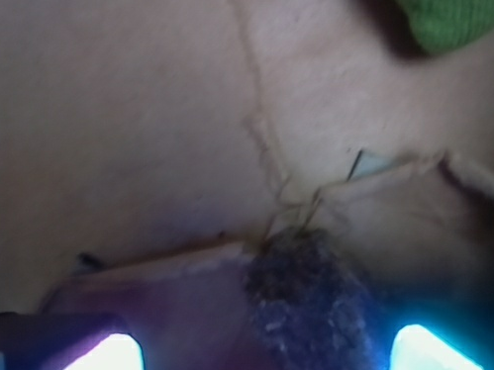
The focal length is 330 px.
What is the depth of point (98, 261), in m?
0.090
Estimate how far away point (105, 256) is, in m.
0.089
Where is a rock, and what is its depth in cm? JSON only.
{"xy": [315, 308], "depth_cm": 7.0}
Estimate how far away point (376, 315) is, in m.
0.070
